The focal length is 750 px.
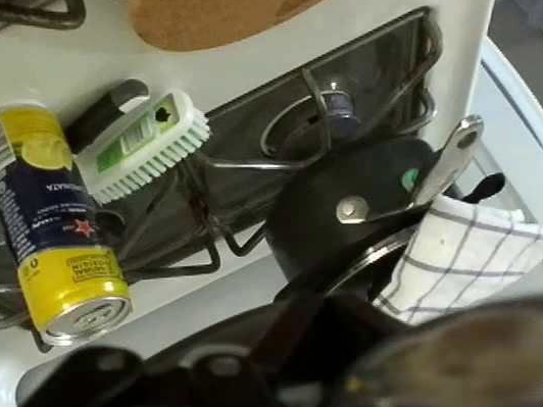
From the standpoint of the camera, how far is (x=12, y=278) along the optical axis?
61.1 cm

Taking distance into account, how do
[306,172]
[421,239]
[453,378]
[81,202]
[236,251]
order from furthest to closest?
[236,251] > [306,172] > [421,239] > [81,202] > [453,378]

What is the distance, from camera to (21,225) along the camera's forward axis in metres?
0.43

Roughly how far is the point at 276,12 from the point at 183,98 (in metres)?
0.08

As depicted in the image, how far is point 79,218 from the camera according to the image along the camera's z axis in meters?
0.44

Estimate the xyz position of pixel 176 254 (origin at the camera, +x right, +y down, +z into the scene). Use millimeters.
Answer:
(-93, 50, 719)

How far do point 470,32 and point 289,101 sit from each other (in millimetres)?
159

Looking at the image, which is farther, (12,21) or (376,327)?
(12,21)

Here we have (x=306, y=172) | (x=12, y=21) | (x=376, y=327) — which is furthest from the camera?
(x=306, y=172)

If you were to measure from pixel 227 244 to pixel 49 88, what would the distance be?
12.97 inches

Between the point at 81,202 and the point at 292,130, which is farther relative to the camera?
the point at 292,130

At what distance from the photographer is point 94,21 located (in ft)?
1.42

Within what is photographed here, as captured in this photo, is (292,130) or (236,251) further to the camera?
(236,251)

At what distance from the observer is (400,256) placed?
57.4 cm

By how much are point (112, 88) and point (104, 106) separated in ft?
0.04

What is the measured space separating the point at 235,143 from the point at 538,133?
440 millimetres

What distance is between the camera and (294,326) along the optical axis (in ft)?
0.47

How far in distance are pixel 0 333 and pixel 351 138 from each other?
0.38m

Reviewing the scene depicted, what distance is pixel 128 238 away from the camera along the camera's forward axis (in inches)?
25.34

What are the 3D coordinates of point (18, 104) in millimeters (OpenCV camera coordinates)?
(-157, -62, 456)

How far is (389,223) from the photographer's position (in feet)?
1.91

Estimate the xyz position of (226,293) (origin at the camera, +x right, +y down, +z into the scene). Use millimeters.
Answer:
(-52, 102, 844)

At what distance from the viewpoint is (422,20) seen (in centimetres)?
58.8
